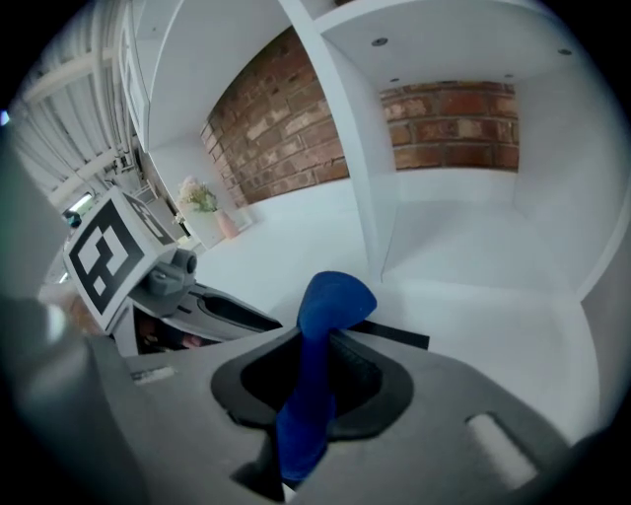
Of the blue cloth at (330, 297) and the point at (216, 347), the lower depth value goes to the point at (216, 347).
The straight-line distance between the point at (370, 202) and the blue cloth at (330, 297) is 3.3 inches.
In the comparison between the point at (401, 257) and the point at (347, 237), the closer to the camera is the point at (401, 257).
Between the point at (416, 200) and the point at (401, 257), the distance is 7.5 inches.
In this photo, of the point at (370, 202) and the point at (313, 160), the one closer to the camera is the point at (370, 202).
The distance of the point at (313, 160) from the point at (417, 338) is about 19.5 inches.
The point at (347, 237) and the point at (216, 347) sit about 10.3 inches from each other.
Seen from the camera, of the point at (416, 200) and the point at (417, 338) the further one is the point at (416, 200).
